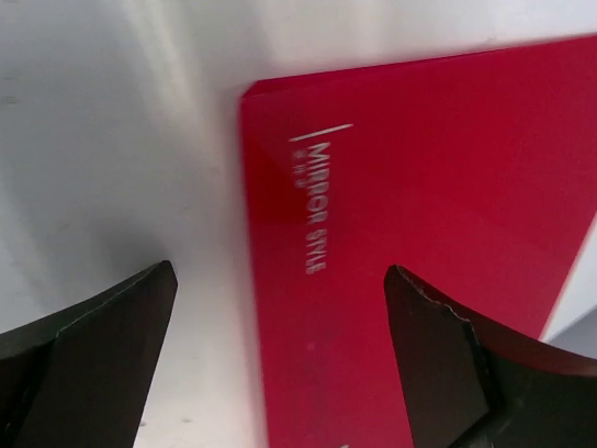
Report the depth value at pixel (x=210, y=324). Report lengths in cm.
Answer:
Approximately 17.4 centimetres.
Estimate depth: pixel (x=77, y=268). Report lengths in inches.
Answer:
Approximately 5.3 inches.
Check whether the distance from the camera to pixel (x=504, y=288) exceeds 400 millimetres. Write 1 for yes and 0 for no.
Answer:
0
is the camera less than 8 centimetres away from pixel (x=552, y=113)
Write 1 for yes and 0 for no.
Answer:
0
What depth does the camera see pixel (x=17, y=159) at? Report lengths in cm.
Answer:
Approximately 11.1 centimetres.
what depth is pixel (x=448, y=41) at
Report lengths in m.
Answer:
Approximately 0.154 metres.
